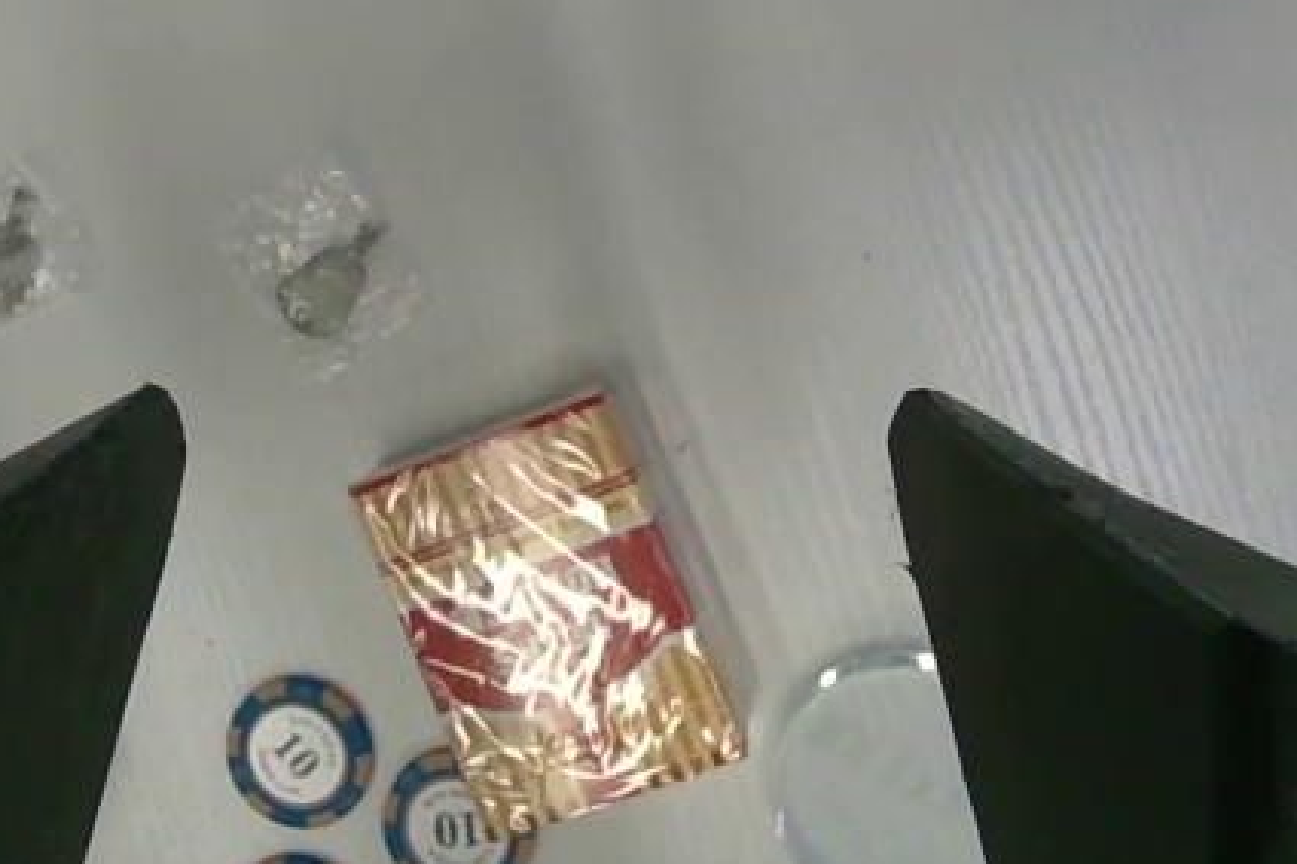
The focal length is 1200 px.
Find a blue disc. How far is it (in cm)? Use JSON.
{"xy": [300, 734], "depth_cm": 31.1}
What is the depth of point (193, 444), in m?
0.313
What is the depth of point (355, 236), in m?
0.303
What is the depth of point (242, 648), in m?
0.313
